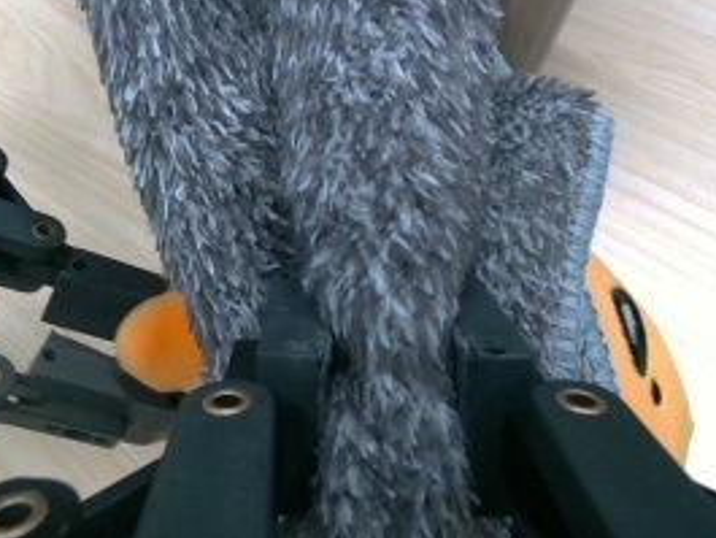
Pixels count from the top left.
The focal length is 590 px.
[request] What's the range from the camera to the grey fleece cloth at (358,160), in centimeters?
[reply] Roughly 8.5 cm.
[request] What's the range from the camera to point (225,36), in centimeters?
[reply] Roughly 9.6 cm.
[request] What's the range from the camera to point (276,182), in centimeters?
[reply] Roughly 9.4 cm.
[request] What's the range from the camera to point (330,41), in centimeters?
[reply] Roughly 8.9 cm.
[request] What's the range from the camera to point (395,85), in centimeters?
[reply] Roughly 8.7 cm.
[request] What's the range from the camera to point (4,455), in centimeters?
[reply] Roughly 20.6 cm.
